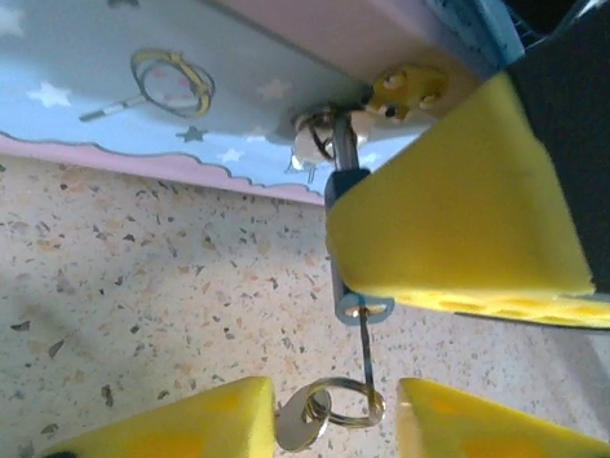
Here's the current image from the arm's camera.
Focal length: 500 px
Taking depth into account, what's the distance between the small blue padlock at (x=343, y=184) and point (x=566, y=144)? 38 millimetres
Of point (x=462, y=93) and the pale cartoon-printed tin at (x=109, y=39), which lies nearer to the camera? the pale cartoon-printed tin at (x=109, y=39)
Identify whichever of point (x=512, y=368) and the small blue padlock at (x=343, y=184) lies farther from the camera. point (x=512, y=368)
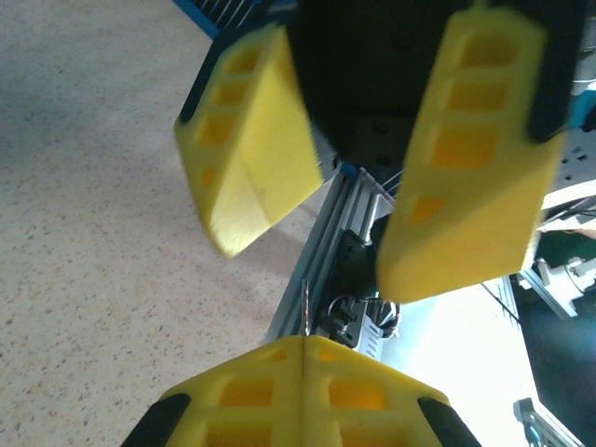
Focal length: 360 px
Taking depth into account, what's the distance between point (x=113, y=303) and point (x=8, y=217)? 108 millimetres
Of point (x=144, y=339) and point (x=318, y=240), which lies nearer to the camera? point (x=144, y=339)
Identify whichever of point (x=113, y=303) and point (x=594, y=114) lies farther from the camera. point (x=594, y=114)
